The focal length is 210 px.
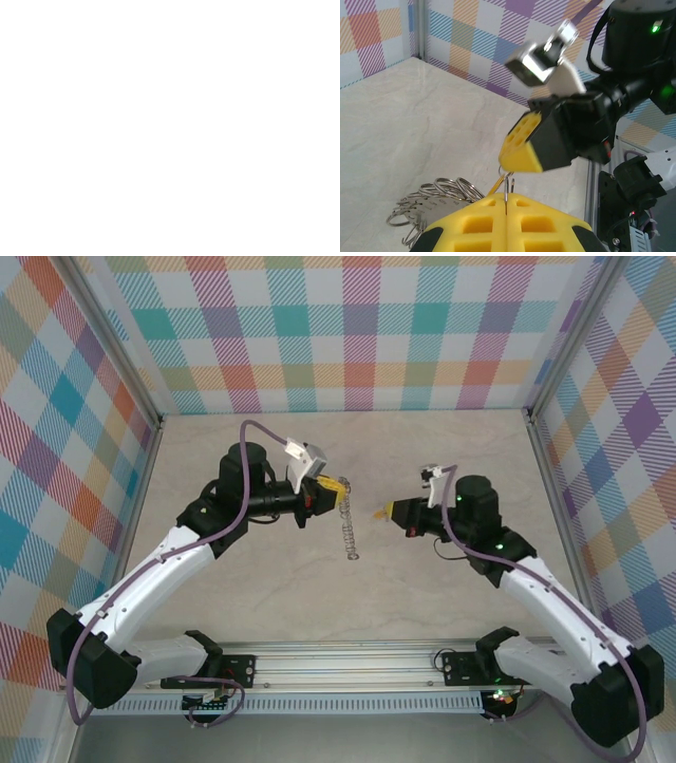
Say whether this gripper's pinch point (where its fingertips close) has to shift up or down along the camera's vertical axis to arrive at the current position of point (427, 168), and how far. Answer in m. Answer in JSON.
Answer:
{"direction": "down", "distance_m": 0.057}

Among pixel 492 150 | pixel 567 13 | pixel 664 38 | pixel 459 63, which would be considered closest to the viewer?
pixel 664 38

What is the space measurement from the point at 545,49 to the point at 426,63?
682mm

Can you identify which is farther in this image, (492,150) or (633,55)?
(492,150)

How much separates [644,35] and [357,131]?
0.559 metres

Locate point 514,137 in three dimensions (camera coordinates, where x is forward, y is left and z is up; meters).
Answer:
(0.213, -0.010, -0.011)

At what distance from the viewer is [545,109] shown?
20.5cm

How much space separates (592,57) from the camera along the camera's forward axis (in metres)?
0.621

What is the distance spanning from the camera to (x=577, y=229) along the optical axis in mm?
62

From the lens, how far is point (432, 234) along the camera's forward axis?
0.198 ft

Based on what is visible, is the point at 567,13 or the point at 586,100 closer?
the point at 586,100

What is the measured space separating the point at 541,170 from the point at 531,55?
108 millimetres

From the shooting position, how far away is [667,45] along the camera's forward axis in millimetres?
197

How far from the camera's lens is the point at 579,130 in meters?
0.204

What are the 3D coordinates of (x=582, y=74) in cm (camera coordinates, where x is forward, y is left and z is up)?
(65.9, -25.0, 17.0)

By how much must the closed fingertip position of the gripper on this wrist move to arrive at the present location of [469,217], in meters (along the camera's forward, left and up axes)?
(-0.022, 0.013, 0.003)

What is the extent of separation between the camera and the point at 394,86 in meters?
0.626

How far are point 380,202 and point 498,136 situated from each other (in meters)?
0.313

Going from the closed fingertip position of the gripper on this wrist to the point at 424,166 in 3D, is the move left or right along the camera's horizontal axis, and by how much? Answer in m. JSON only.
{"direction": "left", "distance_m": 0.177}

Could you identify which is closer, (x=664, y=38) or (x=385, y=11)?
(x=664, y=38)

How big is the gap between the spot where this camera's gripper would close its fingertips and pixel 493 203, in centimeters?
1.4

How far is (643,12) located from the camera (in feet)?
0.574

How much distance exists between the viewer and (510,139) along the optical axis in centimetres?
22.2

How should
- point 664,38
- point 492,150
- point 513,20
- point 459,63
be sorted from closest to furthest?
point 664,38
point 492,150
point 513,20
point 459,63

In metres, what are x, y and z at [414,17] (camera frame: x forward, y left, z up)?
(0.722, 0.319, 0.388)

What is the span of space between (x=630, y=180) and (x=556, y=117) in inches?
12.41

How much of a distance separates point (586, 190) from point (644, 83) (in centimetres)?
36.4
